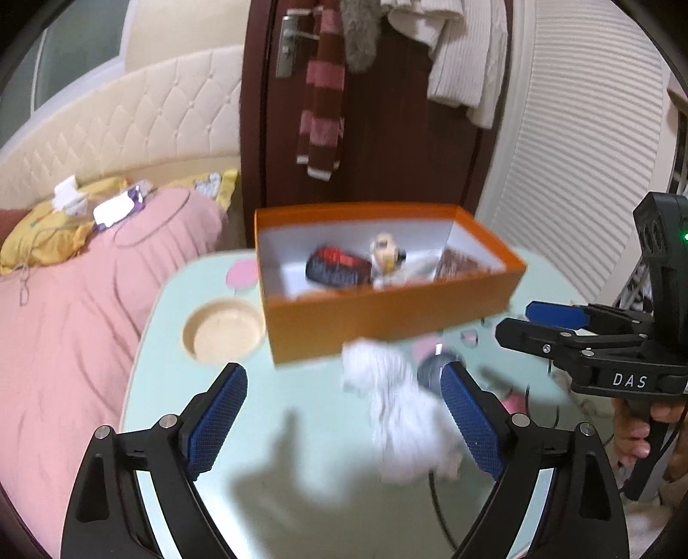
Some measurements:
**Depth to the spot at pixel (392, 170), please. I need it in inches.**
28.9 inches

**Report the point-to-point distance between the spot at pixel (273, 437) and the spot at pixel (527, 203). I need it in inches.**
33.2 inches

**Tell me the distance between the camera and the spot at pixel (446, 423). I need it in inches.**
6.1 inches

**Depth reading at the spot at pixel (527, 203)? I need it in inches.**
24.6 inches

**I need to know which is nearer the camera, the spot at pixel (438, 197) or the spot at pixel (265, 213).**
the spot at pixel (265, 213)

